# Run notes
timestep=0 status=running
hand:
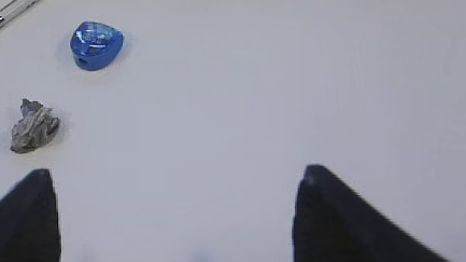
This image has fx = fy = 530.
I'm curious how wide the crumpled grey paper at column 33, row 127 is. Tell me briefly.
Close to 2.8 cm.

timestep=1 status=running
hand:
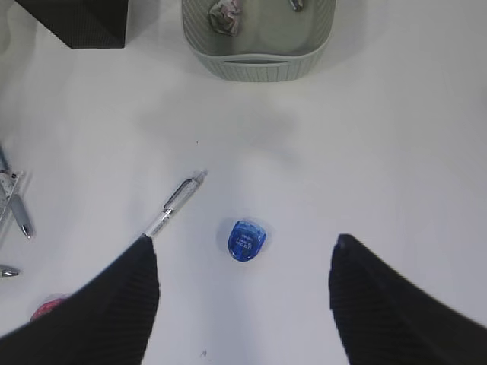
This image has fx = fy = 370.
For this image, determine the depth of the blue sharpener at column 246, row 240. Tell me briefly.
It's roughly 40.0 cm from the lens.

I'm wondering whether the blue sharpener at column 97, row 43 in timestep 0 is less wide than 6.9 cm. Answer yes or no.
Yes.

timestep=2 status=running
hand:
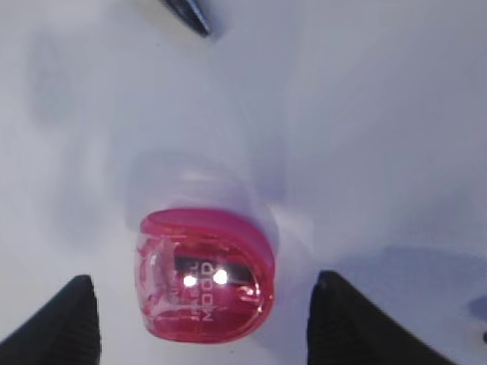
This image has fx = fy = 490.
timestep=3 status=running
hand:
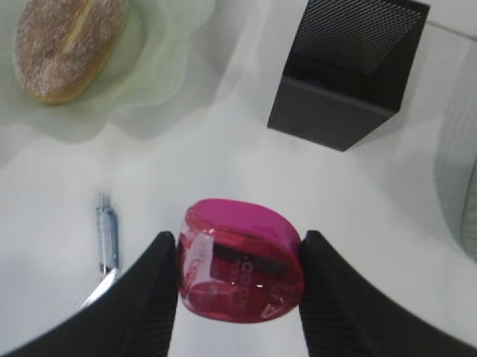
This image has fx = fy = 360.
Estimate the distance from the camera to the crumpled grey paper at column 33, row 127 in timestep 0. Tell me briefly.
Around 37.1 cm.

